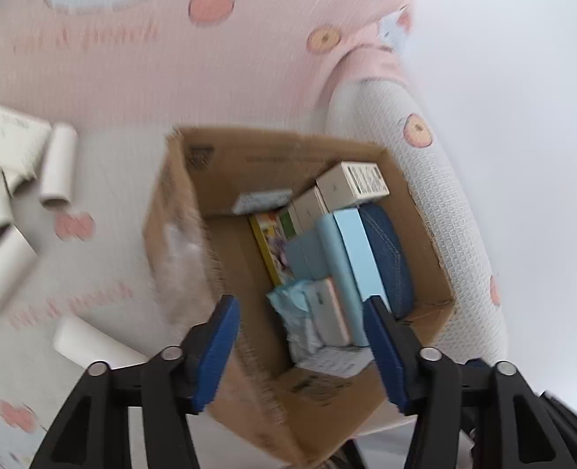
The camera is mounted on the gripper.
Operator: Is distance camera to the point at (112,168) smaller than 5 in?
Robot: No.
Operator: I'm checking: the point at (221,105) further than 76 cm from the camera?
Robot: No.
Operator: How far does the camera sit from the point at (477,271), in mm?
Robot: The point at (477,271) is at a depth of 288 mm.
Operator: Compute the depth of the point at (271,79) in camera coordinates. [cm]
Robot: The distance from the camera to the point at (271,79) is 33.7 cm.
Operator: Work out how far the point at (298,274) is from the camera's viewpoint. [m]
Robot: In camera coordinates, the point at (298,274) has a depth of 0.352 m.
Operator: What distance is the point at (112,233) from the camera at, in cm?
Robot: The distance from the camera to the point at (112,233) is 27.7 cm.
